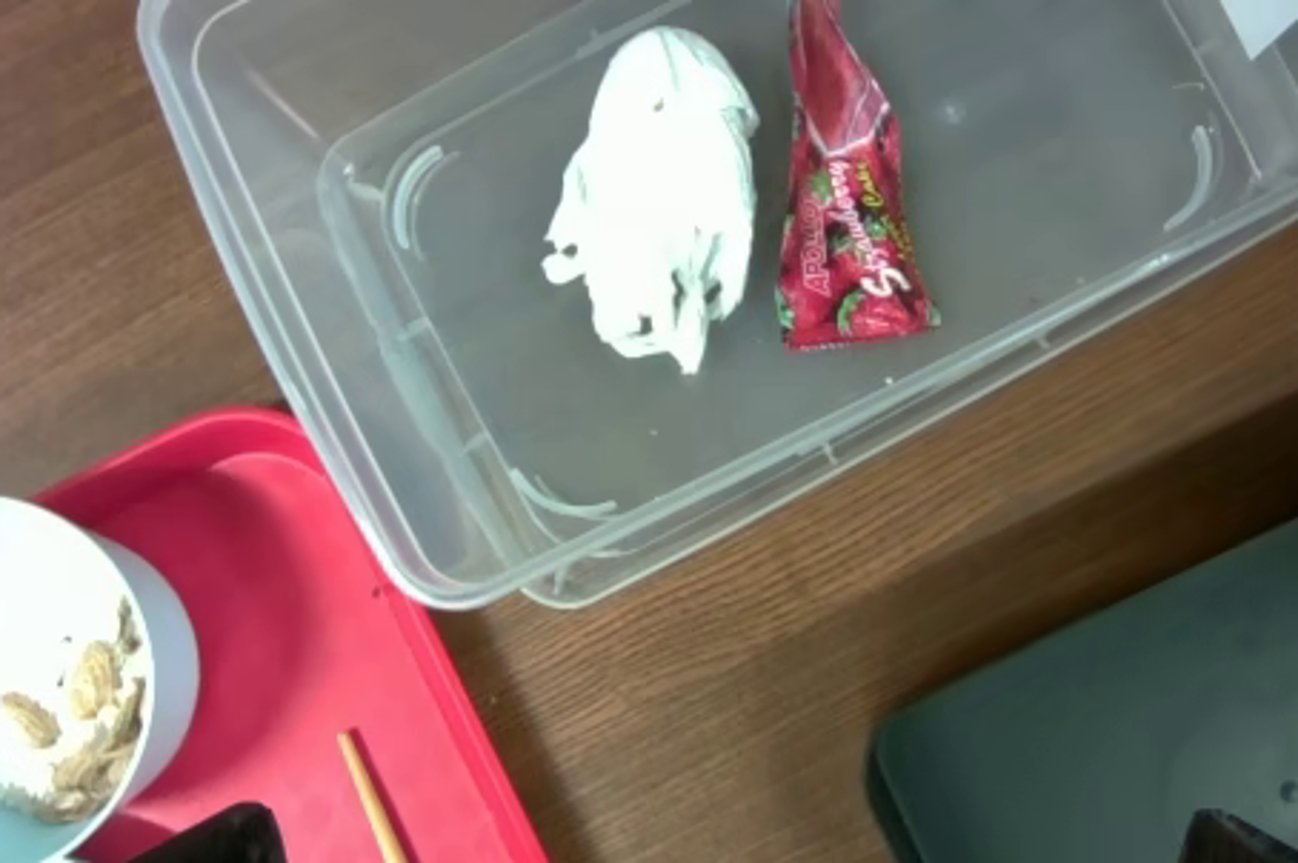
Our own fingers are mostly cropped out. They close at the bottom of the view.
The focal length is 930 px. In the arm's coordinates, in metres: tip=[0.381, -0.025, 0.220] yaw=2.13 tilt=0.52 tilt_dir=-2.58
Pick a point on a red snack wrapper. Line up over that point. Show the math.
Red snack wrapper: pixel (847, 287)
Spot straight below the gripper: (732, 670)
Gap right in the image ≈ 0.037 m
Gap up in the image ≈ 0.129 m
Image right, in the arm's axes = (cos(yaw), sin(yaw)) = (cos(2.13), sin(2.13)) = (-0.531, 0.848)
Image up, in the arm's axes = (-sin(yaw), cos(yaw)) = (-0.848, -0.531)
Move = gap right × image right + gap up × image up = 0.037 × (-0.531, 0.848) + 0.129 × (-0.848, -0.531) = (-0.129, -0.037) m
New position = tip + move = (0.381, -0.025) + (-0.129, -0.037) = (0.252, -0.062) m
Length of the move = √((-0.129)² + (-0.037)²) = 0.134 m
Already lined up (within 0.02 m)? 0.134 ≥ 0.02, so no
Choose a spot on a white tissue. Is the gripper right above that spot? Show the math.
White tissue: pixel (659, 190)
Spot straight below the gripper: (732, 670)
Gap right in the image ≈ -0.024 m
Gap up in the image ≈ 0.157 m
Image right, in the arm's axes = (cos(yaw), sin(yaw)) = (cos(2.13), sin(2.13)) = (-0.531, 0.848)
Image up, in the arm's axes = (-sin(yaw), cos(yaw)) = (-0.848, -0.531)
Move = gap right × image right + gap up × image up = -0.024 × (-0.531, 0.848) + 0.157 × (-0.848, -0.531) = (-0.120, -0.104) m
New position = tip + move = (0.381, -0.025) + (-0.120, -0.104) = (0.261, -0.129) m
Length of the move = √((-0.120)² + (-0.104)²) = 0.159 m
Lined up (within 0.02 m)? 0.159 ≥ 0.02, so no
